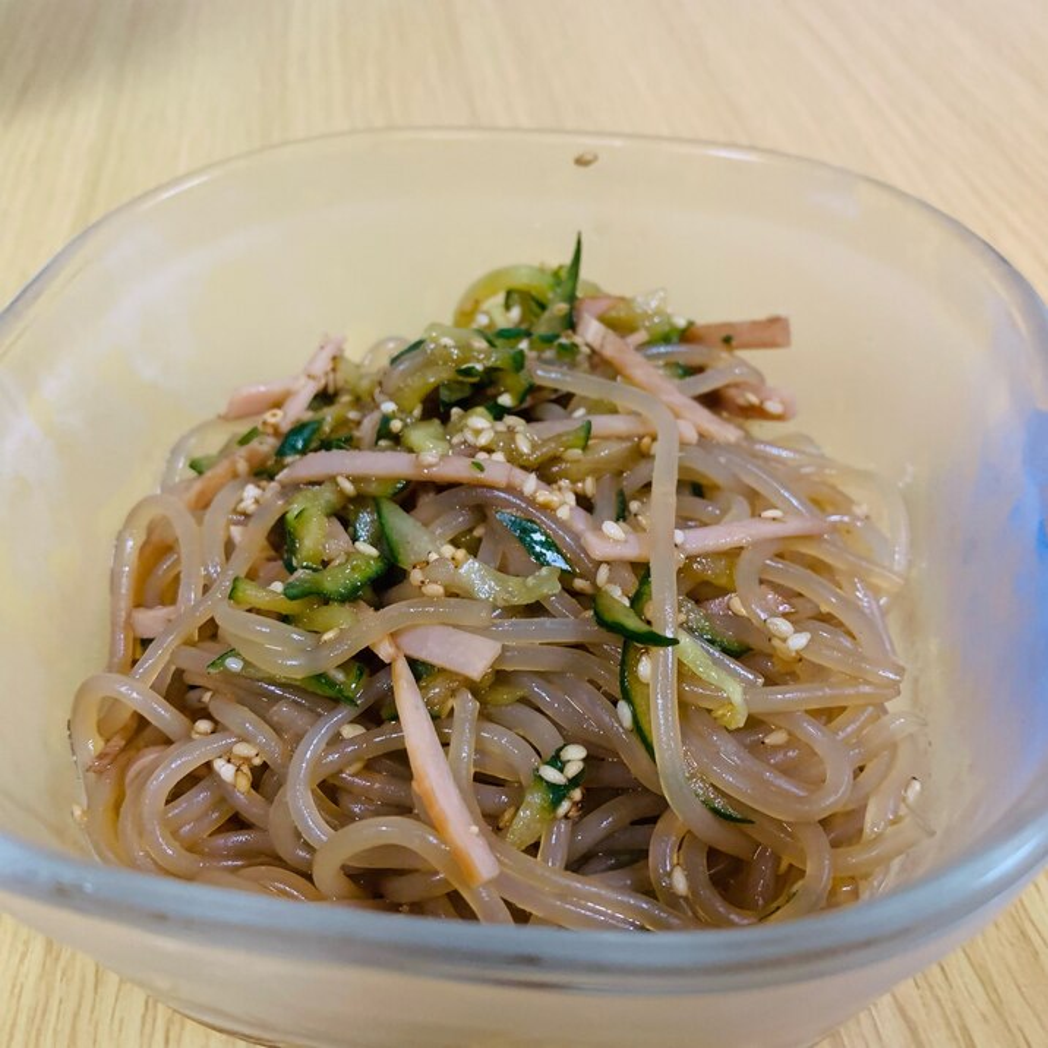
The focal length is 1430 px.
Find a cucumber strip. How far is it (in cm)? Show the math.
Location: (493, 583)
Edges: (423, 573), (558, 590)
Size in the image = √((558 − 423)² + (590 − 573)²) = 136 px
Physical size ≈ 1.8 cm
Depth = focal length × physical size ÷ size in the image = 1430 × 1.8 ÷ 136 = 18.9 cm
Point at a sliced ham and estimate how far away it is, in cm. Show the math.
Location: (706, 537)
Edges: (586, 549), (829, 526)
Size in the image = √((829 − 586)² + (549 − 526)²) = 244 px
Physical size ≈ 3.3 cm
Depth = focal length × physical size ÷ size in the image = 1430 × 3.3 ÷ 244 = 19.3 cm
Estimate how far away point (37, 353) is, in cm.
21.2
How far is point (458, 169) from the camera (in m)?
0.243
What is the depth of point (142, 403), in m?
0.229
